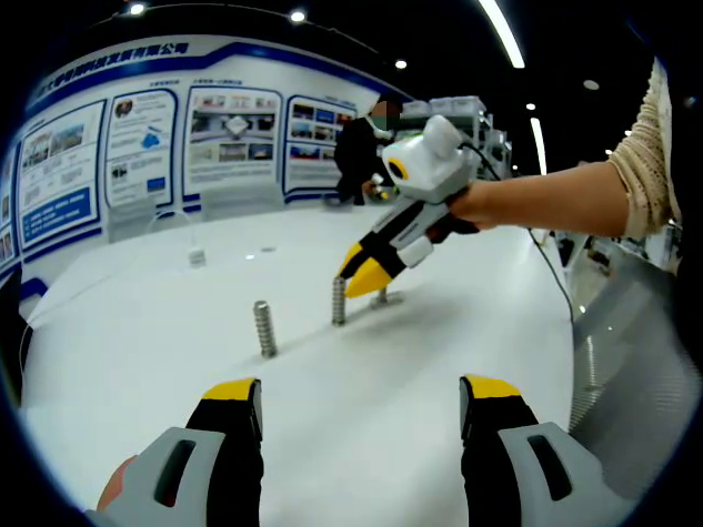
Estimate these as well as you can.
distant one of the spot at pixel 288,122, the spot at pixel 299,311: the spot at pixel 288,122
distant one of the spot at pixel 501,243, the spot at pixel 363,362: the spot at pixel 501,243
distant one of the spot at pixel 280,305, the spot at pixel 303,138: the spot at pixel 303,138
